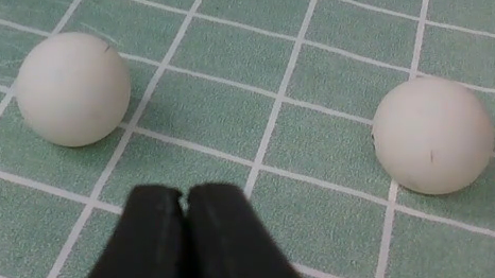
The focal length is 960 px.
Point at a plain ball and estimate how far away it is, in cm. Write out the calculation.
Location: (433, 137)
Edges: (406, 83), (459, 189)
Size in pixels = √((459 - 406)² + (189 - 83)²) = 119 px
Actual size ≈ 4.0 cm
Distance = focal length · actual size / size in pixels = 960 · 4.0 / 119 = 32.3 cm
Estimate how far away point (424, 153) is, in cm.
32.4
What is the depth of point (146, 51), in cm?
39.6
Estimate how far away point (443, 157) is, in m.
0.323
